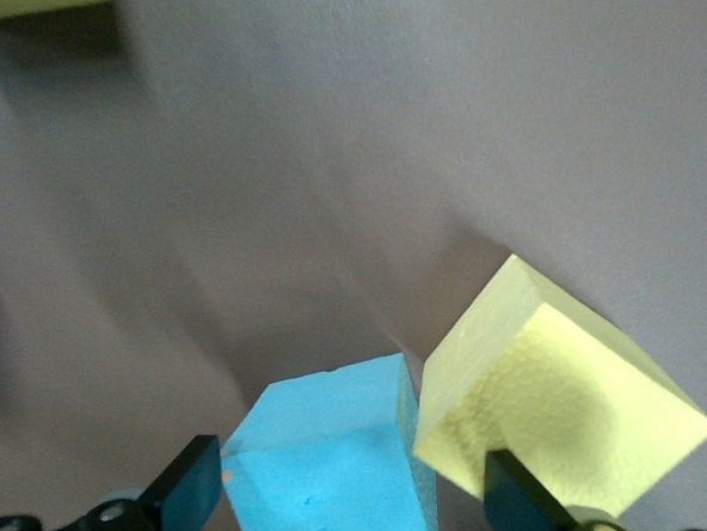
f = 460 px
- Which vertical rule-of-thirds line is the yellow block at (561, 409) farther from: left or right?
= left
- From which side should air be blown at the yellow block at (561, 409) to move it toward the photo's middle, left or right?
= right
